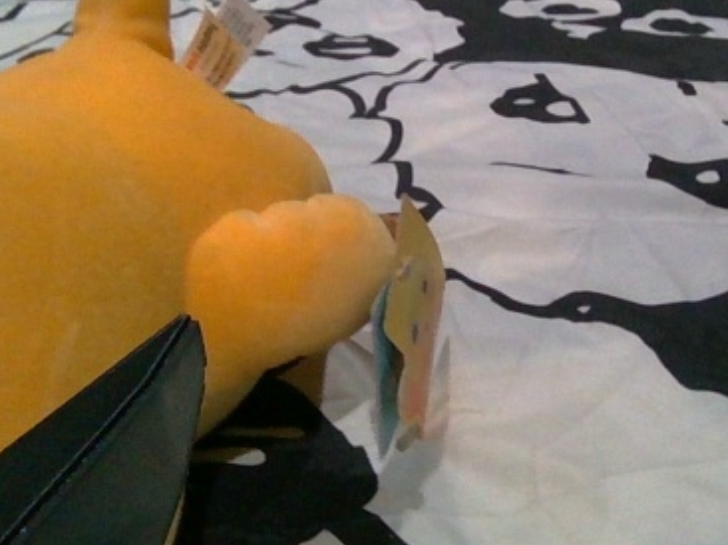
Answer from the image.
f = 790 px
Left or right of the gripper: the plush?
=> Left.
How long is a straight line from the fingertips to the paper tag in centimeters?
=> Roughly 14.8 centimetres.
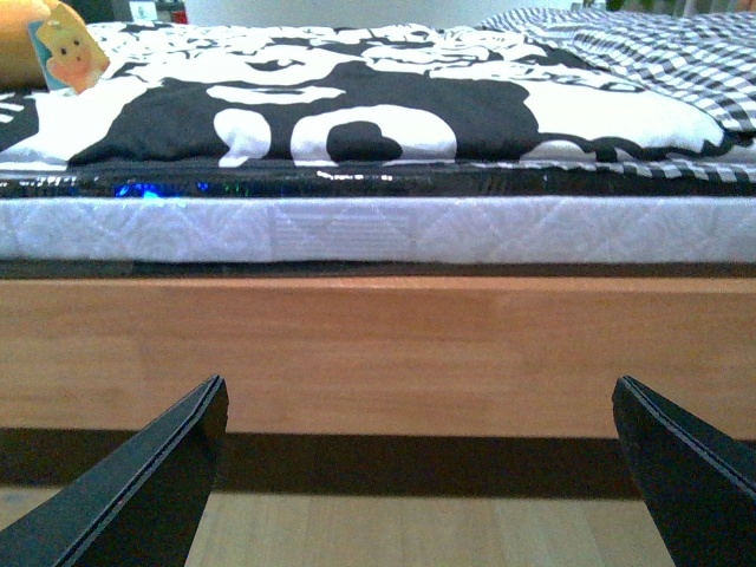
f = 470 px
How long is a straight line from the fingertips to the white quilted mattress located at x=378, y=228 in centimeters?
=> Roughly 26.2 centimetres.
